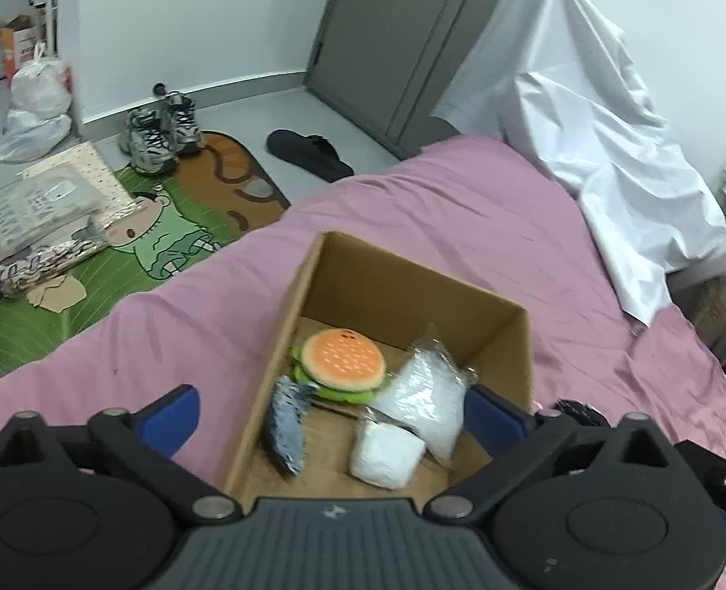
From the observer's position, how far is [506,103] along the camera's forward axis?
0.623 meters

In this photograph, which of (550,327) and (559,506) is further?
(550,327)

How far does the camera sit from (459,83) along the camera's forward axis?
74.5cm

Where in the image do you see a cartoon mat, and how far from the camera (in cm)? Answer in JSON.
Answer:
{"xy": [158, 238], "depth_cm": 83.3}

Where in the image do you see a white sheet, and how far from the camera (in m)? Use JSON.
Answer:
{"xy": [572, 113], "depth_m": 0.630}

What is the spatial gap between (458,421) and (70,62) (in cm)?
123.8

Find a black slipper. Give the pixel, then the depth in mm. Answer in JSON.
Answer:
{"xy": [308, 154], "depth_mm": 1120}

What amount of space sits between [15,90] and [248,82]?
80.8 centimetres

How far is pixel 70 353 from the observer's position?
0.229 metres

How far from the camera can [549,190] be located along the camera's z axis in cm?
58.1

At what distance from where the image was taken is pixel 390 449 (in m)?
0.247

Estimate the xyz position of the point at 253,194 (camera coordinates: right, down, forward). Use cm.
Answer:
(-28.5, -26.6, 101.8)

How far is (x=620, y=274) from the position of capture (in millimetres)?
498

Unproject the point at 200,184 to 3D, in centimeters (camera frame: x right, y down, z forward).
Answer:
(-42.2, -29.1, 97.4)

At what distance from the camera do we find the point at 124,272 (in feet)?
2.481

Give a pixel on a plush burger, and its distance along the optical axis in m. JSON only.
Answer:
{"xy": [340, 364], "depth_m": 0.261}

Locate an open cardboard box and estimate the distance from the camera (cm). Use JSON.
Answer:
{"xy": [518, 358], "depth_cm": 25.0}

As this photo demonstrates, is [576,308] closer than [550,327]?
No

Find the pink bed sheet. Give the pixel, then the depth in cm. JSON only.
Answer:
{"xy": [447, 211], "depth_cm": 45.9}

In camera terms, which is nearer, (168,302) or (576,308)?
(168,302)

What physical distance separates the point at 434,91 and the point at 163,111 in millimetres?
826

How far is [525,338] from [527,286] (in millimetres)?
199

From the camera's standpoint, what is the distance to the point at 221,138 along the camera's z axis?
111.5 cm
